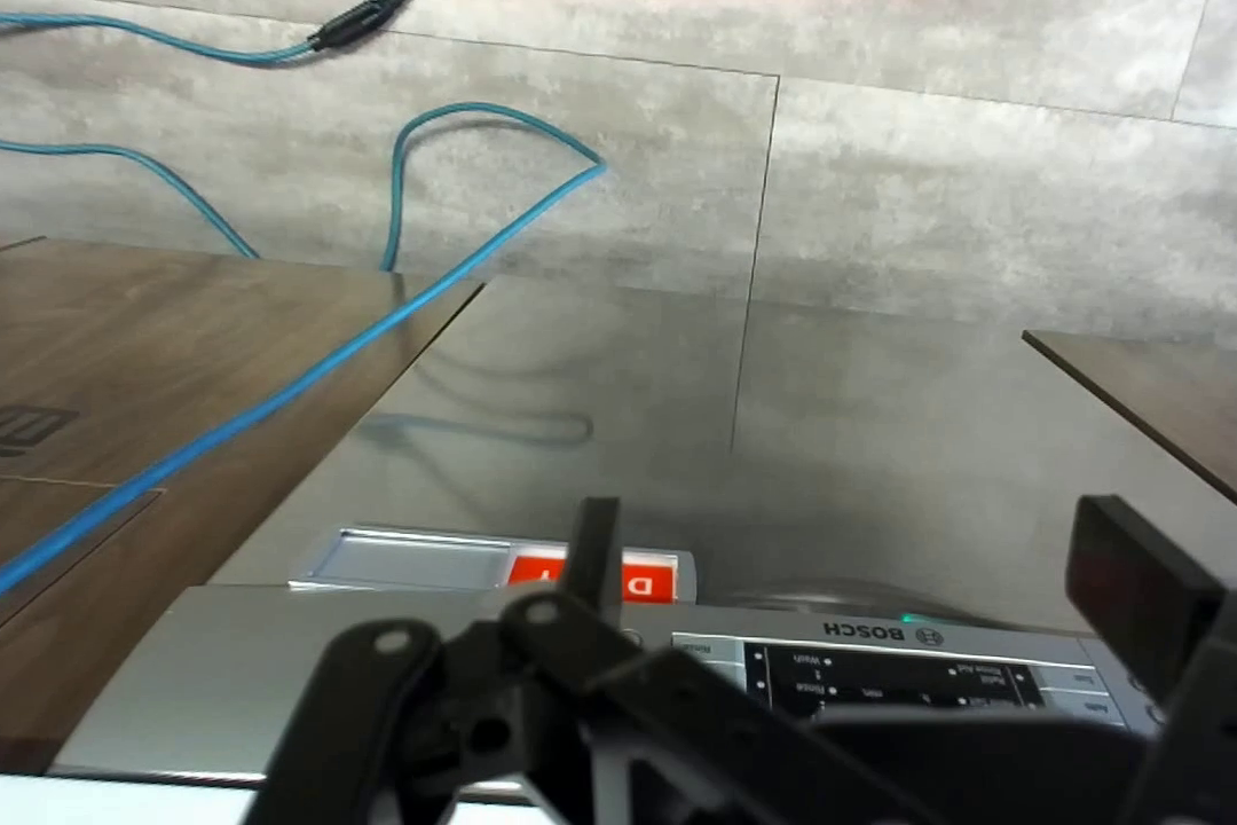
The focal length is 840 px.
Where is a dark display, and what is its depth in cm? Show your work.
Location: (803, 680)
Edge pixels: (746, 678), (1039, 694)
Span in pixels = √((1039 − 746)² + (694 − 678)²) = 293 px
Actual span ≈ 12.1 cm
Depth = focal length × actual span ÷ span in pixels = 840 × 12.1 ÷ 293 = 34.7 cm
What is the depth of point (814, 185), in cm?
100.1
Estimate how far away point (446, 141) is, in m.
0.985
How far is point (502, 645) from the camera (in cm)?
11.2
